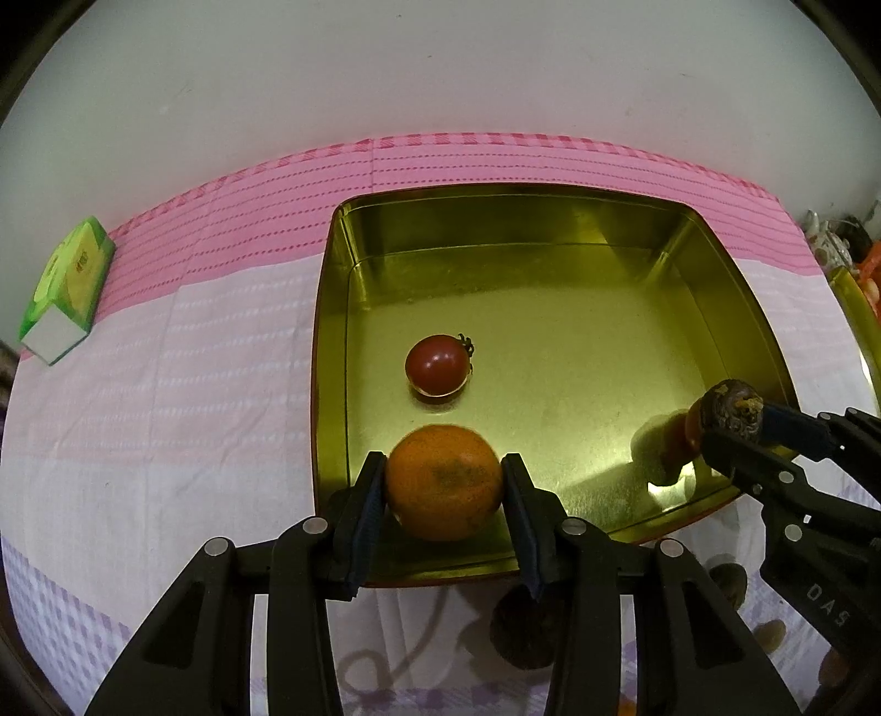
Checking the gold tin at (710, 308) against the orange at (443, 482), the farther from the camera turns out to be the gold tin.
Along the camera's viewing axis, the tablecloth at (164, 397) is 16.1 cm out.
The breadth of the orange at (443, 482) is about 3.6 cm.
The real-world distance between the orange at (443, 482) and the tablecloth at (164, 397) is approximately 18.8 cm.
